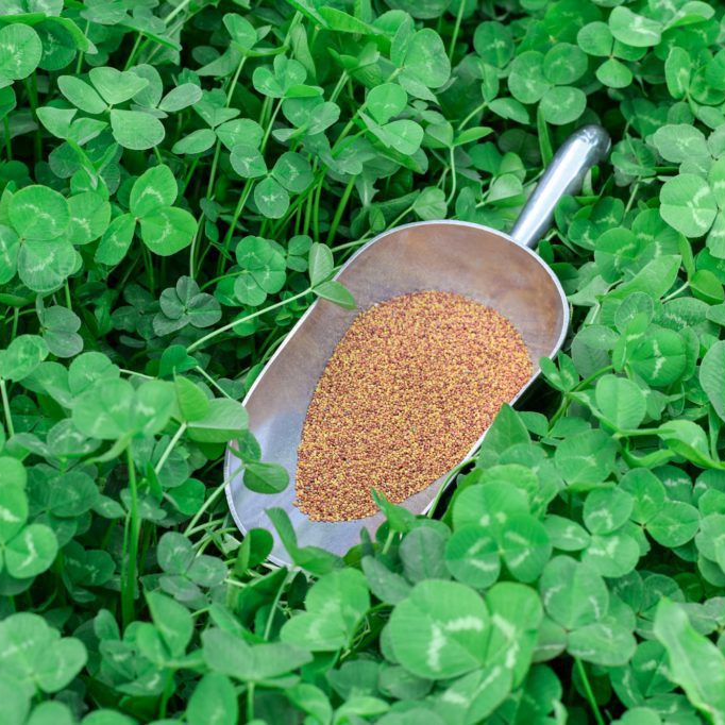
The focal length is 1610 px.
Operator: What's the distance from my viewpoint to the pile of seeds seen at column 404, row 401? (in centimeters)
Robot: ~63.1 cm
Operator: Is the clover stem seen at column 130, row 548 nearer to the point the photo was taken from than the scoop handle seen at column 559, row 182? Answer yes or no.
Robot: Yes
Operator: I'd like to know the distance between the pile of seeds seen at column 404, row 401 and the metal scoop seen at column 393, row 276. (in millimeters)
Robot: ~59 mm
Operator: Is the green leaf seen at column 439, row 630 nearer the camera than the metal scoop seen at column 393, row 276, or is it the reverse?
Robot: The green leaf
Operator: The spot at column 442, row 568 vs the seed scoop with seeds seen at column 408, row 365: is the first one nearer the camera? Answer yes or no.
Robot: Yes
